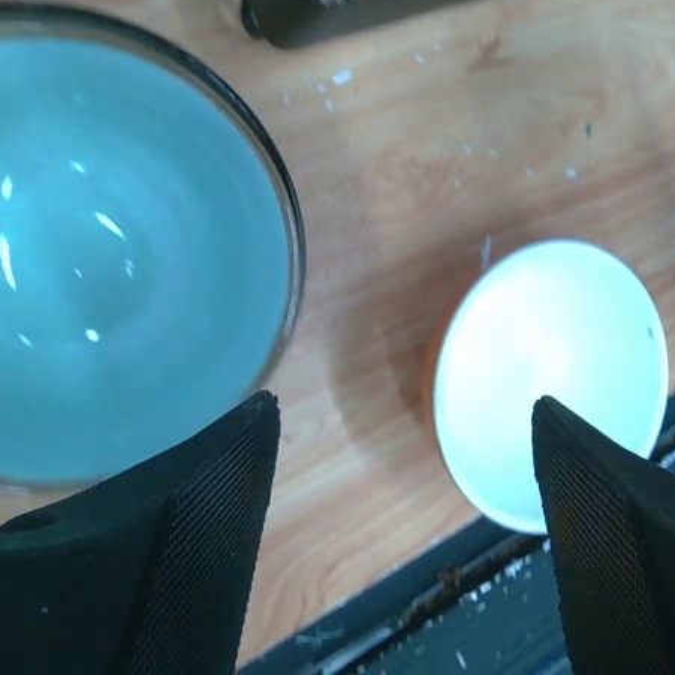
Advance the TCP 1 in along its approach direction: would it remain short of the teal bowl seen at (32,244)? Yes
is it lined up with the teal bowl seen at (32,244) within 2 in or not No
How far forward, along the gripper's axis, is the dish rack seen at (286,9) from the tips of the jaws? Reply in plain English. 5 in from the fingertips.
